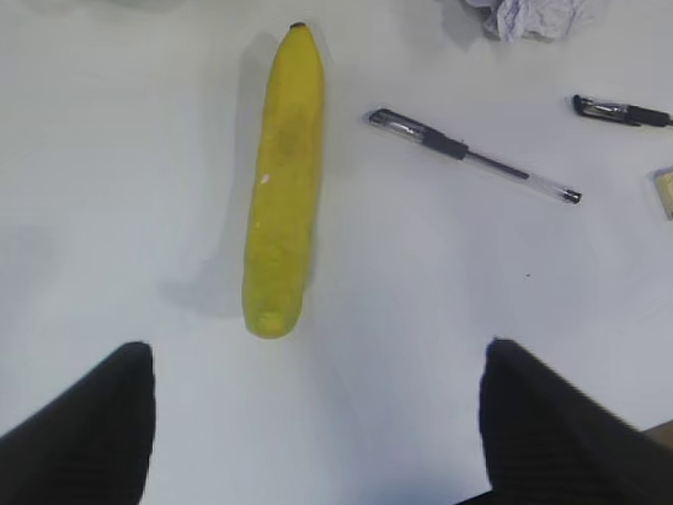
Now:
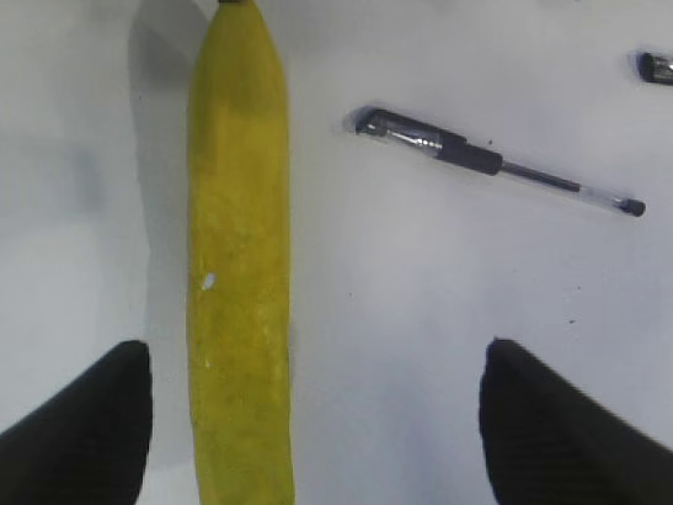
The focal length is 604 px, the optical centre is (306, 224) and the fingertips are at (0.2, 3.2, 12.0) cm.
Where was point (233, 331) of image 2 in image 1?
[276, 208]
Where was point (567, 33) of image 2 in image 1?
[517, 80]
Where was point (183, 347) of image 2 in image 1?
[246, 223]
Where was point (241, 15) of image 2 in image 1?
[300, 34]
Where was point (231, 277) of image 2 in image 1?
[279, 177]
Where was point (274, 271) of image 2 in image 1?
[307, 176]
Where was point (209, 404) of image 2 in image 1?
[256, 245]
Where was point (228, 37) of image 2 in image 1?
[292, 44]
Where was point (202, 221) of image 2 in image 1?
[265, 144]
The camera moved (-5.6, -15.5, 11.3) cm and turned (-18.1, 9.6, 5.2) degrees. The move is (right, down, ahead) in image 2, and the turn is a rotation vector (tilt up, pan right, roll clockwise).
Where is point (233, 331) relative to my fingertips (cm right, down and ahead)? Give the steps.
In image 1: (276, 208)
Lens distortion: small
Corrected for the turn = (276, 208) rotated by (18.1, -9.6, -5.2) degrees = (156, 14)
Parallax in y = 14 - 331 = -317 px
Pixels from centre = 14 - 224 = -210 px
Depth = (focal length * move down - pixels from centre * move ahead) / parallax = (604 * (-15.5) - (-210) * 11.3) / (-317) = (-9362 - (-2373)) / (-317) = -6989 / (-317) = 22.0 cm
Right of the camera = (x - centre x) * depth / focal length = (233 - 306) * 22.0 / 604 = -2.7 cm
Down from the camera = (y - centre y) * depth / focal length = (331 - 224) * 22.0 / 604 = 3.9 cm
From the fingertips = (right, down, depth) - fingertips = (-2.7, 3.9, 22.0) - (0.2, 3.2, 12.0) = (-2.9, 0.7, 10.0) cm
Between the fingers? no
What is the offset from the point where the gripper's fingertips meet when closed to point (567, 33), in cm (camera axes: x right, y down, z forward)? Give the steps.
In image 1: (517, 80)
Lens distortion: small
Corrected for the turn = (517, 80) rotated by (18.1, -9.6, -5.2) degrees = (405, -151)
Parallax in y = -151 - 33 = -184 px
Pixels from centre = -151 - 224 = -375 px
Depth = (focal length * move down - pixels from centre * move ahead) / parallax = (604 * (-15.5) - (-375) * 11.3) / (-184) = (-9362 - (-4237.5)) / (-184) = -5124.5 / (-184) = 27.9 cm
Right of the camera = (x - centre x) * depth / focal length = (567 - 306) * 27.9 / 604 = 12.1 cm
Down from the camera = (y - centre y) * depth / focal length = (33 - 224) * 27.9 / 604 = -8.8 cm
From the fingertips = (right, down, depth) - fingertips = (12.1, -8.8, 27.9) - (0.2, 3.2, 12.0) = (11.9, -12.0, 15.9) cm
Between the fingers? no
